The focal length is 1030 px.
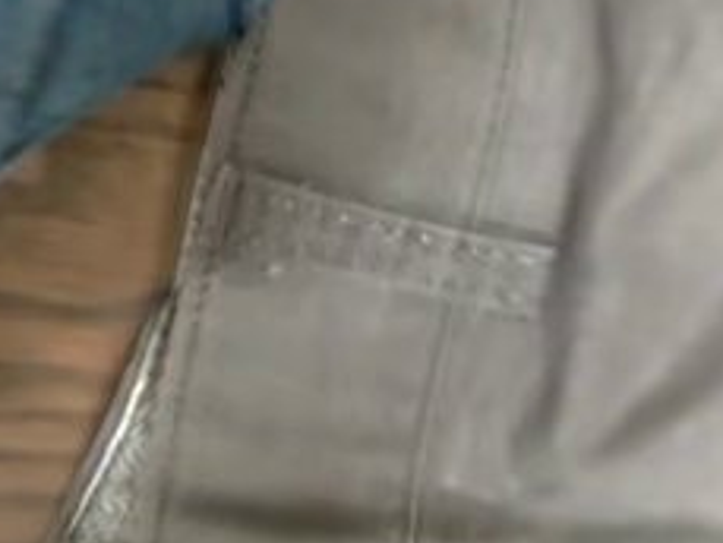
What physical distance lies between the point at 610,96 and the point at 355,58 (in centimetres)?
3.8

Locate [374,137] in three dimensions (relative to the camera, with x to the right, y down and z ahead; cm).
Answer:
(0.2, -1.9, 15.3)

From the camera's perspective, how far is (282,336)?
156 mm

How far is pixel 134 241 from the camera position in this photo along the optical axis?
15.1 centimetres

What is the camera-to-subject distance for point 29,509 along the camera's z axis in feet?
0.514

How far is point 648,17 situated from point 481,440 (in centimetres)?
6.9

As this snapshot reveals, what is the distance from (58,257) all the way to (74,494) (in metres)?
0.035

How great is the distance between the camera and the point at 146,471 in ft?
0.512

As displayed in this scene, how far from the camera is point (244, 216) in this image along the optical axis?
5.95 inches

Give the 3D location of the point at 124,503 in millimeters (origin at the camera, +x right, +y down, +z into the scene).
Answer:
(-34, 34, 157)

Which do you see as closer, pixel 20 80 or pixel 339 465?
pixel 20 80

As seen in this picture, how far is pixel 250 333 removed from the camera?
154 mm

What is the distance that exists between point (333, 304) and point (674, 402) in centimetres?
5.7

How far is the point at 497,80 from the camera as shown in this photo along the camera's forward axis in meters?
0.150

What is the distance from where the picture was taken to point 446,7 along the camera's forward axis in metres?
0.149

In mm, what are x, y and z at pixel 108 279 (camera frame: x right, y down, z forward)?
(-35, 1, 152)

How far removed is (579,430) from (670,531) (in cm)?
2.5

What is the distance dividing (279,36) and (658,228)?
0.205ft

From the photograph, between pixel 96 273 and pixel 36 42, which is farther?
pixel 96 273

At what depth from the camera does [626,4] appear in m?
0.149

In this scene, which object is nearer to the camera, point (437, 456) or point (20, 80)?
point (20, 80)
